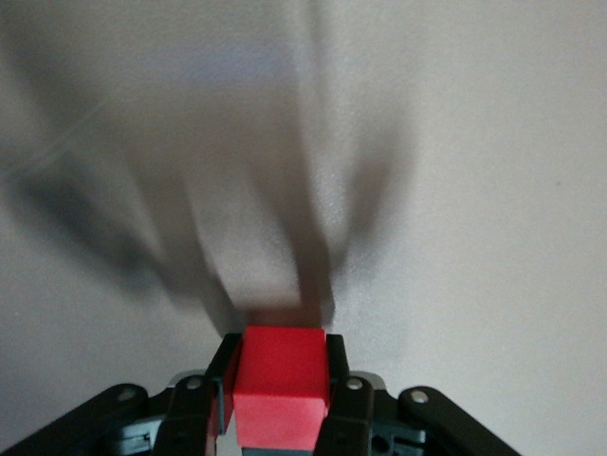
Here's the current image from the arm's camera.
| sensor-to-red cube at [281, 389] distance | 12.5 centimeters |
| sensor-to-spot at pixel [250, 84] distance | 10.9 centimeters |
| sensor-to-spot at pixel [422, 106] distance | 11.3 centimeters |
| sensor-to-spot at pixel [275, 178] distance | 12.4 centimeters |
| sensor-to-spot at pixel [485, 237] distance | 14.0 centimeters |
